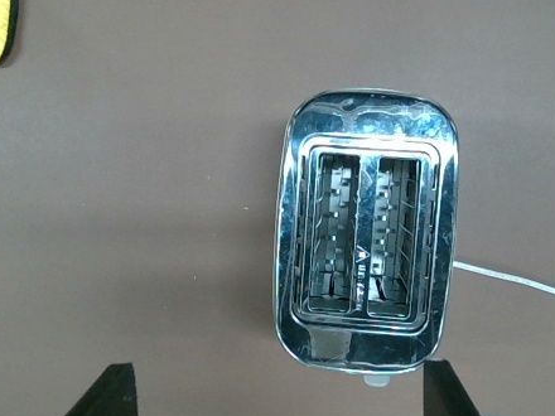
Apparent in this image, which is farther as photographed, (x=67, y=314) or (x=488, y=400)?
(x=67, y=314)

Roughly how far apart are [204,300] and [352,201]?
26.2 cm

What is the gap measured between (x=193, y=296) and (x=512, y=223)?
40.6 cm

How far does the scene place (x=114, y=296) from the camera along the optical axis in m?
0.647

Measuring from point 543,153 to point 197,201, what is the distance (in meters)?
0.425

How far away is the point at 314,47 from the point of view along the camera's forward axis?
585 millimetres

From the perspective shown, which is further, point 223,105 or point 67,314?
point 67,314

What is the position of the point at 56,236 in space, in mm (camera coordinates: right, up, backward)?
(-285, -36, -650)

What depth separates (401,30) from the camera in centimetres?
56.9

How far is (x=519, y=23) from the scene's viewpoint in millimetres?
549

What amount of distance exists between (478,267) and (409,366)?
216 millimetres

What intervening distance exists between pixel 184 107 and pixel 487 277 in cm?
42.8

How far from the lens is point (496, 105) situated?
561 millimetres

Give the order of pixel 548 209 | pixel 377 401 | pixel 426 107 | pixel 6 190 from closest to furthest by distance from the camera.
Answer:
1. pixel 426 107
2. pixel 548 209
3. pixel 377 401
4. pixel 6 190

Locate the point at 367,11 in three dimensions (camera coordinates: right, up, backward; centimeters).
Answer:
(10.8, 23.6, -57.2)

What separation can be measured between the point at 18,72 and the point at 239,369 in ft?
1.552

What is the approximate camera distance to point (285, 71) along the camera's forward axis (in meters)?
0.592

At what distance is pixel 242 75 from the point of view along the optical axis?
60.0 cm

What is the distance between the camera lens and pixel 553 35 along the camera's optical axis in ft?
1.788

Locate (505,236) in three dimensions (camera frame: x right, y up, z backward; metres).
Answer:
(0.275, -0.034, -0.573)

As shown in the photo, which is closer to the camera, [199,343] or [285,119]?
[285,119]

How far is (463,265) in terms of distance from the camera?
0.581 m

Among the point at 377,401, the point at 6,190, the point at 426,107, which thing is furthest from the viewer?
the point at 6,190
